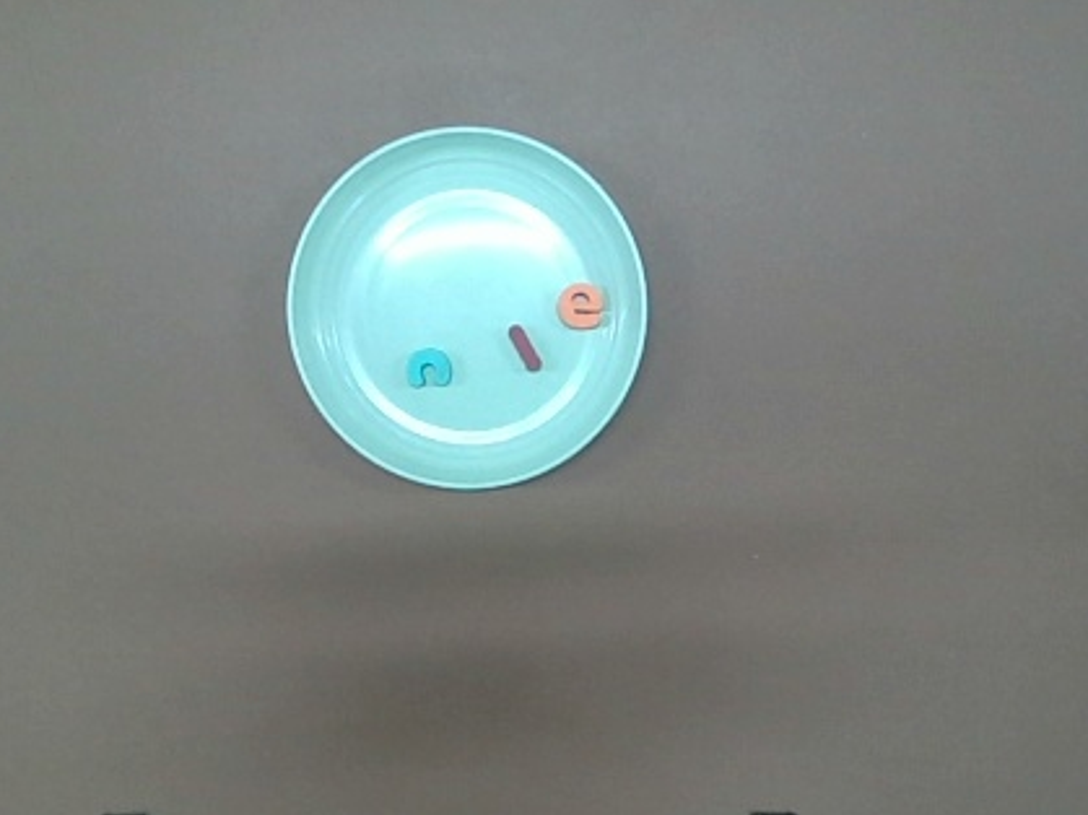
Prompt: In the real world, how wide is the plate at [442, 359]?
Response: Approximately 197 mm

